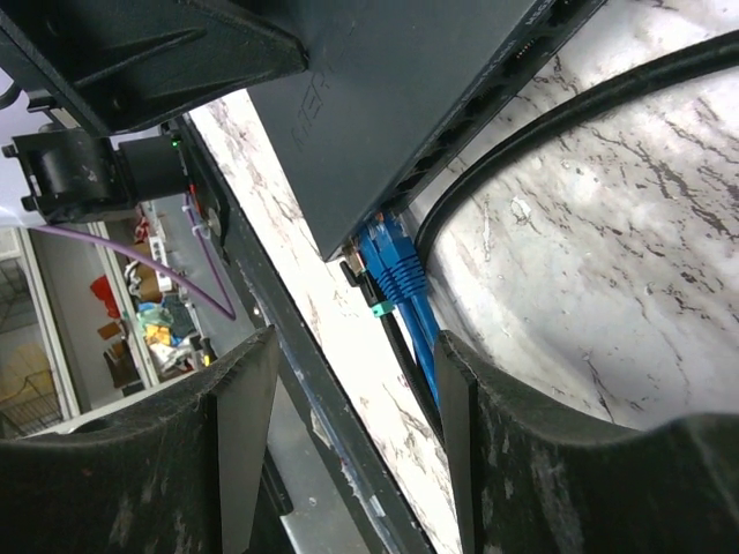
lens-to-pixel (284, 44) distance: 6 in
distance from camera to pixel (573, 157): 5 in
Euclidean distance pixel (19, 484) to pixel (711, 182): 5 in
